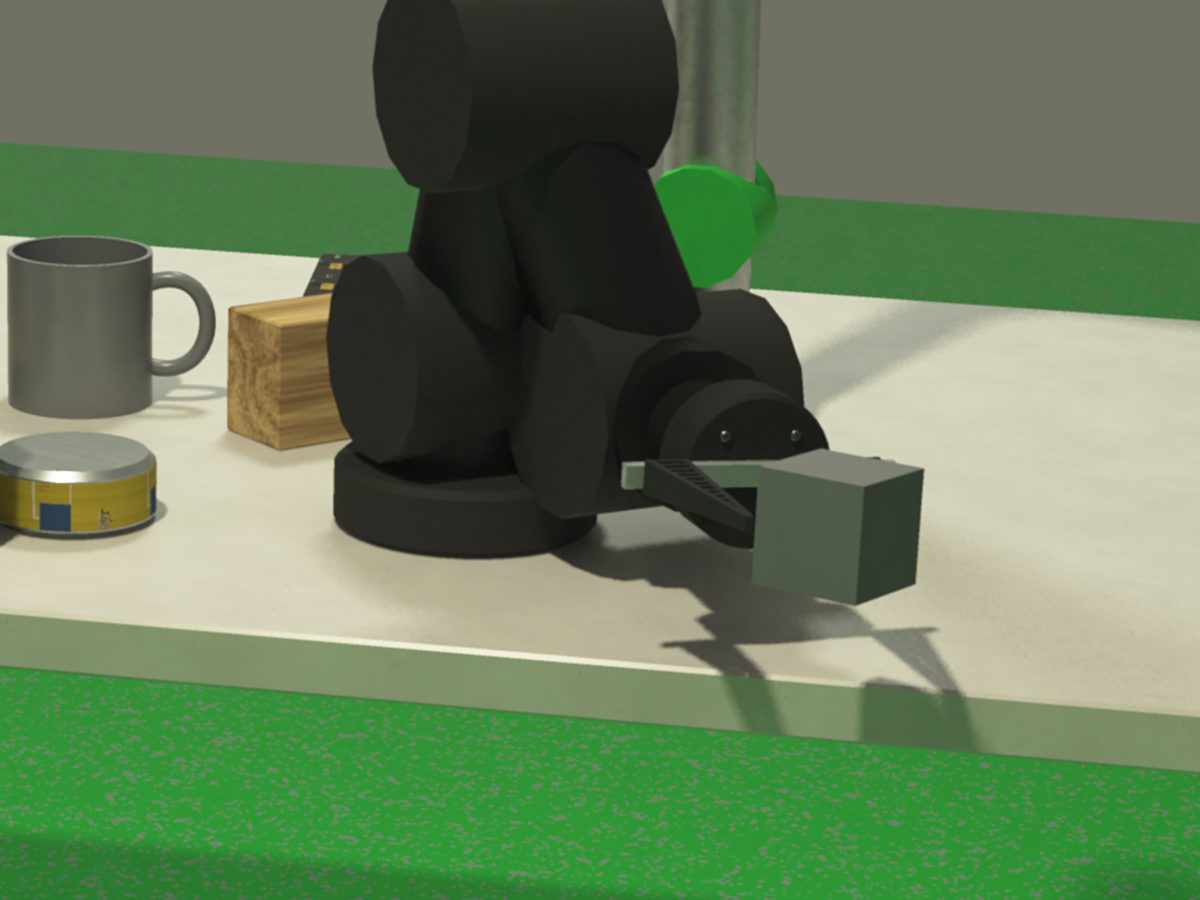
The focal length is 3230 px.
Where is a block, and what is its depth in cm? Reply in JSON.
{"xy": [837, 526], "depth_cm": 134.9}
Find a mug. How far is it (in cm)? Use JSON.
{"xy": [90, 326], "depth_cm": 183.4}
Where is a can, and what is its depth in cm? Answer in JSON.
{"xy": [76, 485], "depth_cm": 161.6}
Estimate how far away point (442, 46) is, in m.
1.531
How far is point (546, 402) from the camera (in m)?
1.600
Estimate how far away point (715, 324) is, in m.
1.597
